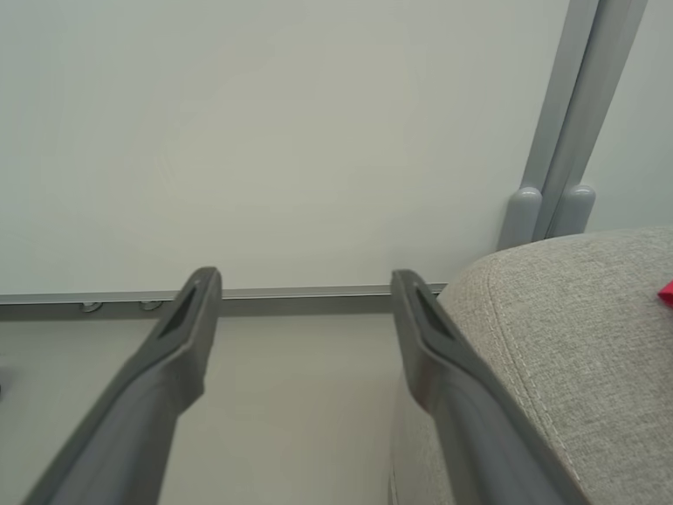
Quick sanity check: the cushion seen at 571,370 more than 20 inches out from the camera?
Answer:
No.
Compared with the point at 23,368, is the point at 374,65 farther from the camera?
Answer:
No.
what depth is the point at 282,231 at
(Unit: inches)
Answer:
22.8 inches.
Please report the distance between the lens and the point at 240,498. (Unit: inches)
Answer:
18.8 inches.
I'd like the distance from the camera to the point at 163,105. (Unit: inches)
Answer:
18.2 inches.
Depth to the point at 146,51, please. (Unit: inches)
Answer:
16.8 inches.
